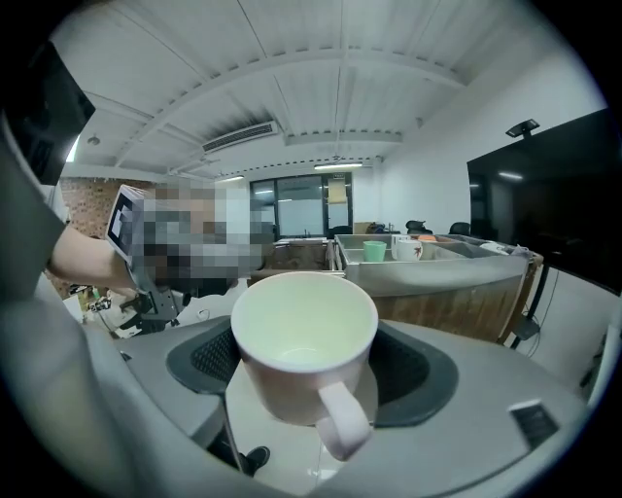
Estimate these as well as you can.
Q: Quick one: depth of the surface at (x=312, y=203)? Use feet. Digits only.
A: 15.4
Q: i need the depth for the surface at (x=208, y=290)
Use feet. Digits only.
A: 0.6
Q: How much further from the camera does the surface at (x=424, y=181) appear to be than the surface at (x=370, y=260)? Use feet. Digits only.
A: 5.0
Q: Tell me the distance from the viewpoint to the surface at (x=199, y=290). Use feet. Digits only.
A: 0.5
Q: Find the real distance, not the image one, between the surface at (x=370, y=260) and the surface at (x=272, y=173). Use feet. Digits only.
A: 16.2
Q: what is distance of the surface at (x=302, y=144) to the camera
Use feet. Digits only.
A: 8.7
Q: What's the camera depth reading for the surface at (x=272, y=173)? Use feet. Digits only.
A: 14.7
